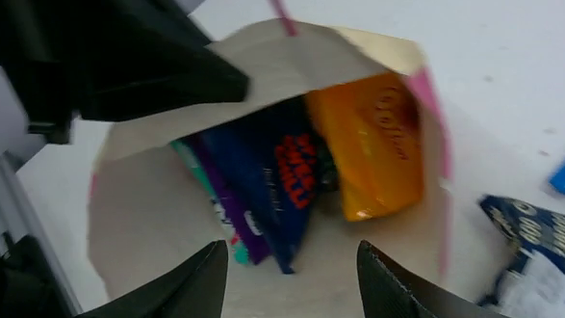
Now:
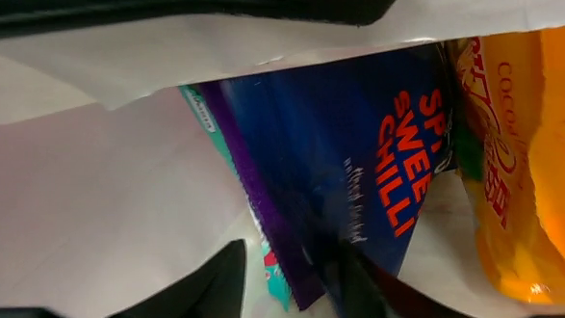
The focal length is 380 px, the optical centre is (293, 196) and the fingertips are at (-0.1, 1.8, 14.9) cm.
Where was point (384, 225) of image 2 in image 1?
[291, 202]
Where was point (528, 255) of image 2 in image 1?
[347, 194]
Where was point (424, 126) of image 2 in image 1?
[302, 151]
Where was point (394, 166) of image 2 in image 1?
[289, 172]
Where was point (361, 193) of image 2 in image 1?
[273, 182]
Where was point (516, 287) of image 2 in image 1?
[352, 216]
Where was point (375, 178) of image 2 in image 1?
[280, 177]
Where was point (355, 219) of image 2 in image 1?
[272, 197]
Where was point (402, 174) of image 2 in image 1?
[295, 176]
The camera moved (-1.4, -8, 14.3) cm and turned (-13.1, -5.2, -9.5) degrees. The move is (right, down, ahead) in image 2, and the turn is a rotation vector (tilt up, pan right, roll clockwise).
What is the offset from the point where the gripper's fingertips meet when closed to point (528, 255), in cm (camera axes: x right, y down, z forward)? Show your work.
Match in image 1: (347, 194)
Lens distortion: small
With the camera's turn undone = (347, 194) rotated by (13.1, 5.2, 9.5) degrees = (392, 117)
Disparity in y = 117 - 255 = -138 px
Pixels from centre = 117 - 196 = -79 px
Depth = (focal length * move down - pixels from centre * move ahead) / disparity = (380 * (-8) - (-79) * 14.3) / (-138) = (-3040 - (-1129.7)) / (-138) = -1910.3 / (-138) = 13.8 cm
Right of the camera: about 8.7 cm
Down from the camera: about 2.2 cm
Offset = (right, down, depth) - fingertips = (8.7, 2.2, 13.8) - (-0.1, 1.8, 14.9) = (8.8, 0.4, -1.1) cm
Between the fingers? no
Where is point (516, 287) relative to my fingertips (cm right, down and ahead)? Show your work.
Match in image 1: (352, 216)
Lens distortion: small
With the camera's turn undone = (352, 216) rotated by (13.1, 5.2, 9.5) degrees = (392, 141)
Disparity in y = 141 - 287 = -146 px
Pixels from centre = 141 - 196 = -55 px
Depth = (focal length * move down - pixels from centre * move ahead) / disparity = (380 * (-8) - (-55) * 14.3) / (-146) = (-3040 - (-786.5)) / (-146) = -2253.5 / (-146) = 15.4 cm
Right of the camera = (x - centre x) * depth / focal length = (516 - 293) * 15.4 / 380 = 9.0 cm
Down from the camera = (y - centre y) * depth / focal length = (287 - 196) * 15.4 / 380 = 3.7 cm
Offset = (right, down, depth) - fingertips = (9.0, 3.7, 15.4) - (-0.1, 1.8, 14.9) = (9.1, 1.9, 0.5) cm
Between the fingers? no
